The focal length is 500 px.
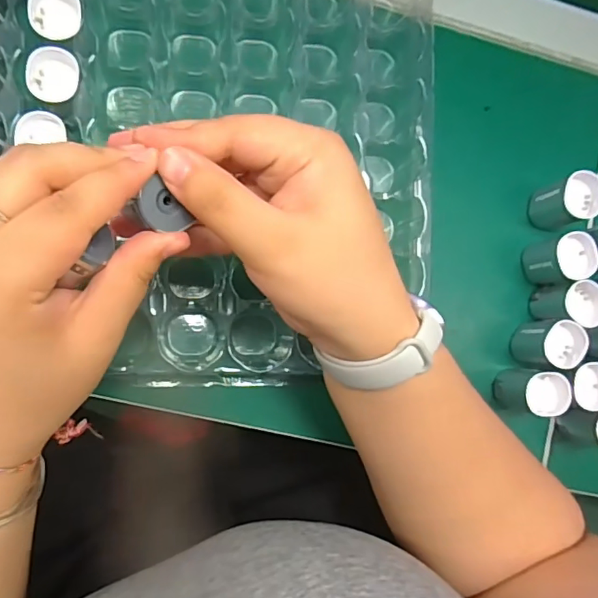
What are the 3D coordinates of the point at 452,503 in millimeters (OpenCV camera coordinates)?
(81, 111, 274)

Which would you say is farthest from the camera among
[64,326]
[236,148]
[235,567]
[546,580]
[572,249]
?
[572,249]

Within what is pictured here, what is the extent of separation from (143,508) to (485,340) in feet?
1.071

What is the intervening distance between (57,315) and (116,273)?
0.092ft

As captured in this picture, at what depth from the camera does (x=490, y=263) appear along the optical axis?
37.6 centimetres

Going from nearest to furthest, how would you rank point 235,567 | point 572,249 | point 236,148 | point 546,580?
point 236,148 < point 235,567 < point 546,580 < point 572,249

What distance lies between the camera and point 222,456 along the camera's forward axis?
465mm

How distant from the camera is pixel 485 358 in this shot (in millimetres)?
367

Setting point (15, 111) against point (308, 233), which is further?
point (15, 111)

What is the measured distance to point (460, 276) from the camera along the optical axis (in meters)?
0.373

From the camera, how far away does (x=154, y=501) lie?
0.446 meters

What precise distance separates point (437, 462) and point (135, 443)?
0.293 meters

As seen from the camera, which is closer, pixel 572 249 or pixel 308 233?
pixel 308 233

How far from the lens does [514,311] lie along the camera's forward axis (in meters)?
0.373

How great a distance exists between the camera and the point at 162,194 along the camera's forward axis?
0.646 feet

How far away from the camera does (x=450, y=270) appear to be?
14.72 inches

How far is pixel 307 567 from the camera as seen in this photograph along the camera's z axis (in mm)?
224

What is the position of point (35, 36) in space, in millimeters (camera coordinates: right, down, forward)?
(-147, -145, 275)

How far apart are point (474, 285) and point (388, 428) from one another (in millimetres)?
154

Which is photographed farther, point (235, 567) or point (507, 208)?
point (507, 208)

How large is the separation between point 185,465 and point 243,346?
0.635 ft

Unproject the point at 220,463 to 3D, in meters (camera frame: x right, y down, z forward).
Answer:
(-0.076, 0.158, 0.466)

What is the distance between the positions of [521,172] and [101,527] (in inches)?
17.54
